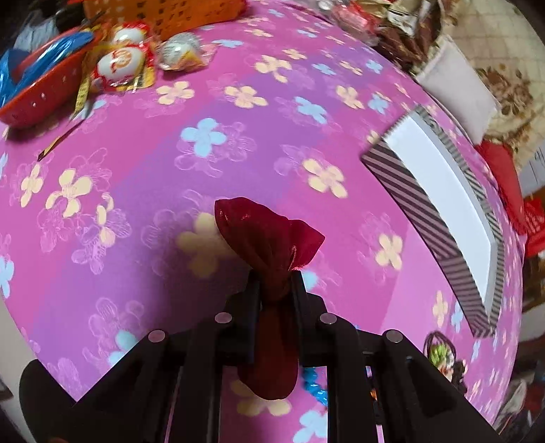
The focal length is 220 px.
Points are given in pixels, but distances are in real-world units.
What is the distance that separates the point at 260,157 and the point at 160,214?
89 mm

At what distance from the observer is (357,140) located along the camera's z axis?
0.717 feet

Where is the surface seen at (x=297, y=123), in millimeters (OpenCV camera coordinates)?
(24, -97, 198)

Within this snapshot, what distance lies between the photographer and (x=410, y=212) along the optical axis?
0.192 metres

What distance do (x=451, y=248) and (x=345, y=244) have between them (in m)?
0.128

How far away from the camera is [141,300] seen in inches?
4.31

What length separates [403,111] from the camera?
1.003ft

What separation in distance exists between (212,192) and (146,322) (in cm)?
9.8

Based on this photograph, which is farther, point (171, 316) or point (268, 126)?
point (268, 126)

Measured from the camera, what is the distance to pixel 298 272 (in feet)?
0.366

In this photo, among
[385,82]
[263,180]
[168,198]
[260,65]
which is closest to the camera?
[168,198]

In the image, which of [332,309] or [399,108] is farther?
[399,108]

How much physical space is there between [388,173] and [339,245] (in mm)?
94

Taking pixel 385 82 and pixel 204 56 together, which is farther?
pixel 385 82

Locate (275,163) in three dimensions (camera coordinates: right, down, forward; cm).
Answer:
(0.2, -4.7, 17.3)

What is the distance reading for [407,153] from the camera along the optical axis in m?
0.244

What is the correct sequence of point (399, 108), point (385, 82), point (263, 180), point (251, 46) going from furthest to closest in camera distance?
point (385, 82)
point (399, 108)
point (251, 46)
point (263, 180)

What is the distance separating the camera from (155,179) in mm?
139

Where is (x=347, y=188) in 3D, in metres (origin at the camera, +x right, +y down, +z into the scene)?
(0.067, -0.029, 0.187)

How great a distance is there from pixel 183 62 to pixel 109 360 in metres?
0.261

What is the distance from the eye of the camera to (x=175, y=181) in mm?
143

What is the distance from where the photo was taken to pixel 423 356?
0.156 ft

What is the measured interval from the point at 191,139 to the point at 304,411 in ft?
0.734
